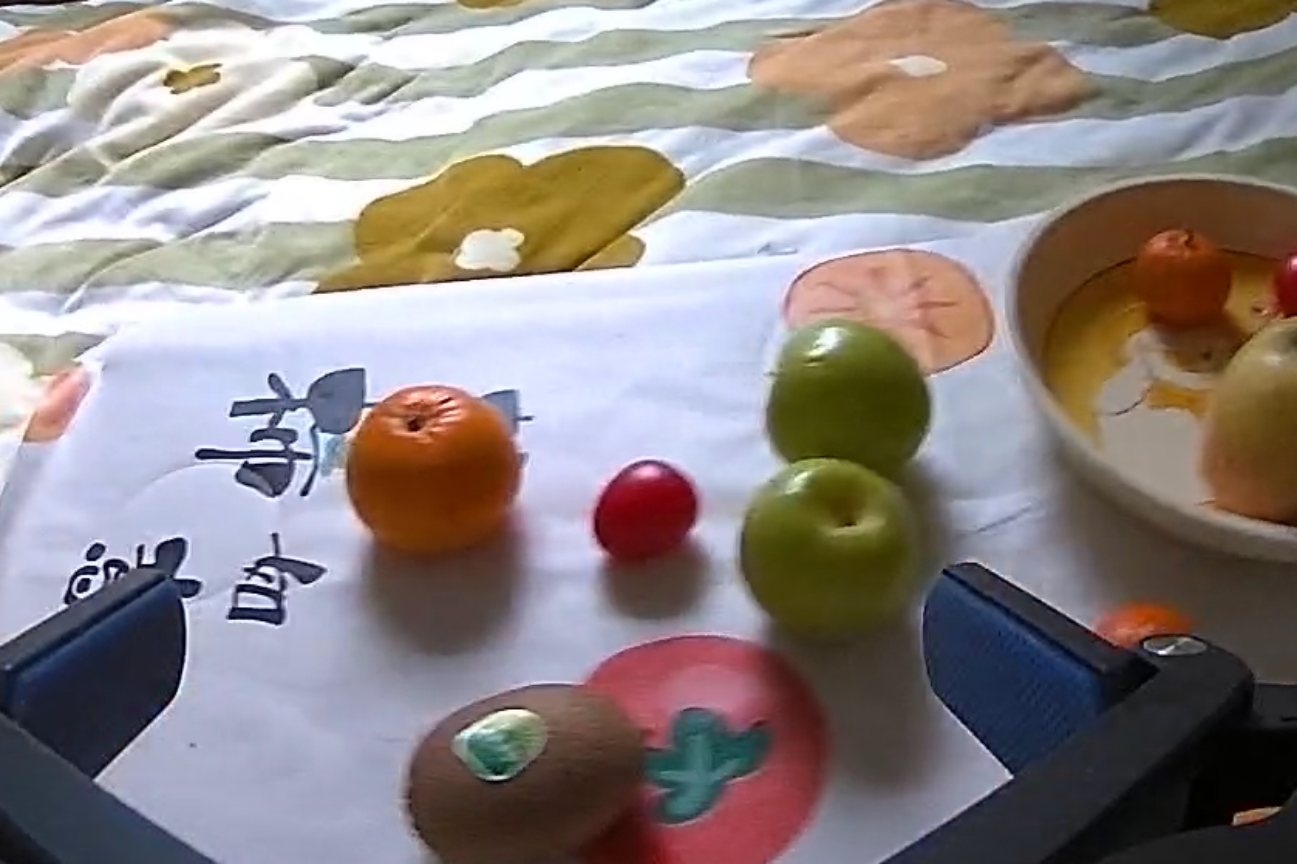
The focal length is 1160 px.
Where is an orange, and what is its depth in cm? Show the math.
Location: (433, 466)
Opposite edges: (345, 482), (522, 459)
Size in the image = √((522 - 345)² + (482 - 459)²) = 178 px
True size ≈ 5.8 cm
Depth = focal length × true size / size in the image = 1160 × 5.8 / 178 = 37.8 cm
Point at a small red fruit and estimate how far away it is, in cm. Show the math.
Location: (646, 507)
Opposite edges: (591, 512), (699, 512)
Size in the image = 699 - 591 = 108 px
True size ≈ 3.4 cm
Depth = focal length × true size / size in the image = 1160 × 3.4 / 108 = 36.5 cm
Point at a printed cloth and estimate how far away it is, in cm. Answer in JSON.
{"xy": [325, 360], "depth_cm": 47.1}
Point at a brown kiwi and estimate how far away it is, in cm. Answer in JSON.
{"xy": [521, 772], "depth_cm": 27.2}
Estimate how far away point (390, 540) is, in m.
0.369
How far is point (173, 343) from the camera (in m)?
0.497
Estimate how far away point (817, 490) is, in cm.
31.4
